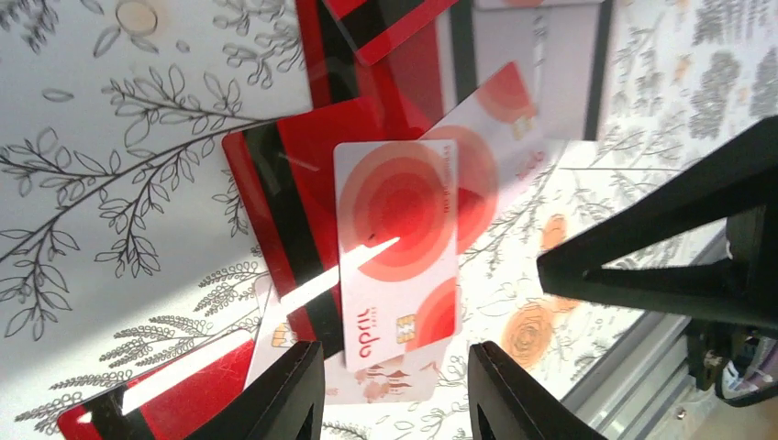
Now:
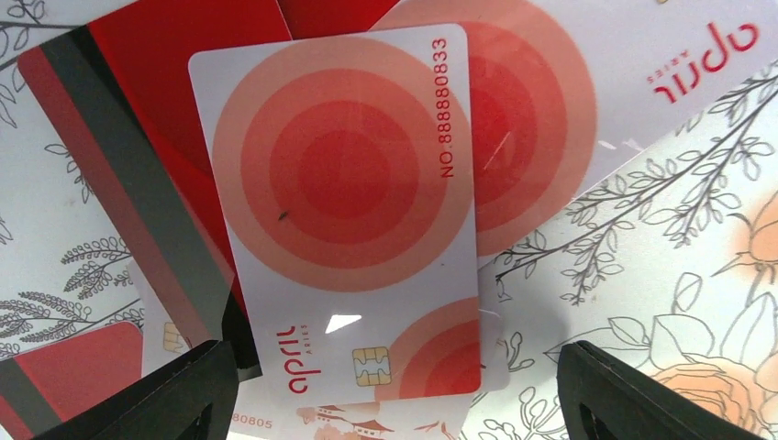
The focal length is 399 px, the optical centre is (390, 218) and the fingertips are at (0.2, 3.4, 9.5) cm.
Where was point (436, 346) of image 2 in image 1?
[436, 309]
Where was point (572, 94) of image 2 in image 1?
[490, 176]
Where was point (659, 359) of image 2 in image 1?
[518, 303]
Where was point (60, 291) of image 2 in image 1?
[190, 311]
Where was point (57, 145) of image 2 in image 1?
[222, 195]
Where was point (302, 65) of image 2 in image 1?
[389, 154]
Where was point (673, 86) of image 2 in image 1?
[521, 174]
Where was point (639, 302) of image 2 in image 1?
[511, 274]
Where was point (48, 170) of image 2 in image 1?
[210, 213]
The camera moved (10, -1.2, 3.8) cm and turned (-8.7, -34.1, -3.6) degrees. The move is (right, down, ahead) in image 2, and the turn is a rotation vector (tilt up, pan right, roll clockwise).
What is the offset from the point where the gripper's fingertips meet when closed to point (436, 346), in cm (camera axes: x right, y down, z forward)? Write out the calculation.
Same point in image 1: (436, 309)
Lens distortion: small
With the camera's turn undone = (436, 309) rotated by (8.7, 34.1, 3.6) degrees = (721, 275)
Disparity in x = 721 - 436 = 285 px
Pixels from centre = 721 - 390 = 331 px
Depth = (focal length × move right - pixels from centre × move ahead) / disparity = (399 × 10 - 331 × 3.8) / 285 = (3990 - 1257.8) / 285 = 2732.2 / 285 = 9.6 cm
Right of the camera = (x - centre x) × depth / focal length = (436 - 390) × 9.6 / 399 = 1.1 cm
Down from the camera = (y - centre y) × depth / focal length = (346 - 218) × 9.6 / 399 = 3.1 cm
From the fingertips = (right, down, depth) - fingertips = (1.1, 3.1, 9.6) - (0.2, 3.4, 9.5) = (0.9, -0.3, 0.1) cm
Would the fingertips close on that exact spot? yes
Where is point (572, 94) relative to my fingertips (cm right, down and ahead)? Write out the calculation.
Same point in image 1: (490, 176)
Lens distortion: small
With the camera's turn undone = (490, 176) rotated by (8.7, 34.1, 3.6) degrees = (855, 96)
Disparity in x = 855 - 572 = 283 px
Pixels from centre = 855 - 390 = 465 px
Depth = (focal length × move right - pixels from centre × move ahead) / disparity = (399 × 10 - 465 × 3.8) / 283 = (3990 - 1767) / 283 = 2223 / 283 = 7.9 cm
Right of the camera = (x - centre x) × depth / focal length = (572 - 390) × 7.9 / 399 = 3.6 cm
Down from the camera = (y - centre y) × depth / focal length = (94 - 218) × 7.9 / 399 = -2.5 cm
From the fingertips = (right, down, depth) - fingertips = (3.6, -2.5, 7.9) - (0.2, 3.4, 9.5) = (3.4, -5.9, -1.6) cm
Would the fingertips close on that exact spot? no
